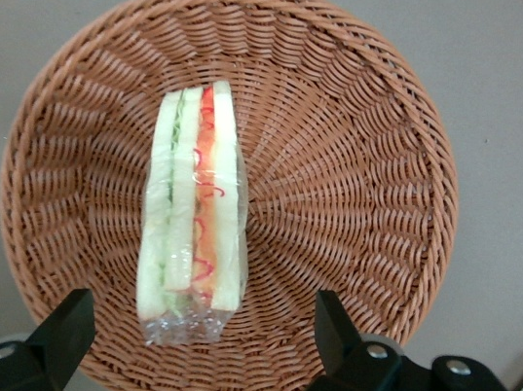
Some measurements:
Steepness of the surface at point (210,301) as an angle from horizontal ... 13°
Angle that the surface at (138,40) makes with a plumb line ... 29°
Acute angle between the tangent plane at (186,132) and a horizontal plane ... 46°
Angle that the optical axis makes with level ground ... 77°
